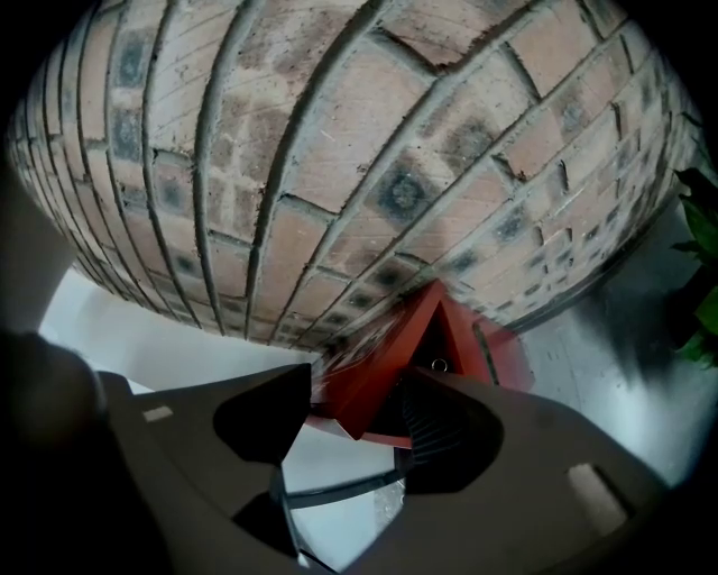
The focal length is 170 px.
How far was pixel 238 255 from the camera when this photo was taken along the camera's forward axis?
0.16 m

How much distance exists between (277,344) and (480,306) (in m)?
0.49

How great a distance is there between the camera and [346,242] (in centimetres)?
15.8

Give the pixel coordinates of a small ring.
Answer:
(440, 364)

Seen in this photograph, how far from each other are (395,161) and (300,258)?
0.13 meters

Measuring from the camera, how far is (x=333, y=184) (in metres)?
0.11

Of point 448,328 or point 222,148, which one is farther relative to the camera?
point 448,328

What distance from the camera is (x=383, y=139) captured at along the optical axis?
3.48 inches

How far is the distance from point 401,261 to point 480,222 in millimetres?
92

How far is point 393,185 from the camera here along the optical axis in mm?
116

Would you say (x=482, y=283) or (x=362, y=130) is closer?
(x=362, y=130)

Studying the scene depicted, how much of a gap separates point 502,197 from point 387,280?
152 mm

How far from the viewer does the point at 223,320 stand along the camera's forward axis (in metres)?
0.29

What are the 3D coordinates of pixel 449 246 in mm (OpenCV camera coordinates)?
(99, -40, 167)

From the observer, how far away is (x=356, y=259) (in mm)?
179

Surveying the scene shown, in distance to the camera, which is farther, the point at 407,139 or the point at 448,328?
the point at 448,328

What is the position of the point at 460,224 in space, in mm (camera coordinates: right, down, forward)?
(99, -57, 143)

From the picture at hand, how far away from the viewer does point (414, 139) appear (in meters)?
0.09
